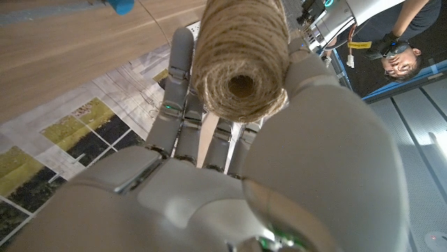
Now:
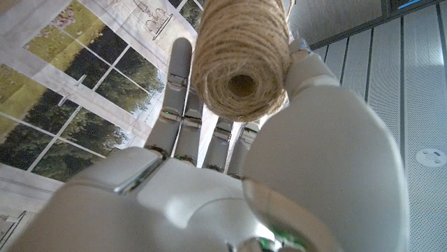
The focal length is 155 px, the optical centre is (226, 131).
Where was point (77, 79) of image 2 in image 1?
[75, 157]
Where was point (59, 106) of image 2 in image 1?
[48, 182]
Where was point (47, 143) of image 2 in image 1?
[20, 222]
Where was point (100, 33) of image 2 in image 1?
[109, 120]
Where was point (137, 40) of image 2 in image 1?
[138, 125]
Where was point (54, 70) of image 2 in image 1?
[58, 150]
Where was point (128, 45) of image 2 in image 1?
[130, 128]
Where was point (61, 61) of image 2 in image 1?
[66, 143]
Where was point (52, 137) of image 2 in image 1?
[28, 216]
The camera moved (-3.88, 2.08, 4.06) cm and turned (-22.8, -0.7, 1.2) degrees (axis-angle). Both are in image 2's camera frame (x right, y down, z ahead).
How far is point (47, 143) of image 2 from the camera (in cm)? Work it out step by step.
Same point in image 1: (20, 222)
Lens distortion: small, but non-square pixels can throw off triangulation
Depth by eye ≈ 33.2 cm
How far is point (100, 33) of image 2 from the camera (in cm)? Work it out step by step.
Same point in image 1: (109, 120)
Lens distortion: small, but non-square pixels can throw off triangulation
Depth by eye ≈ 38.6 cm
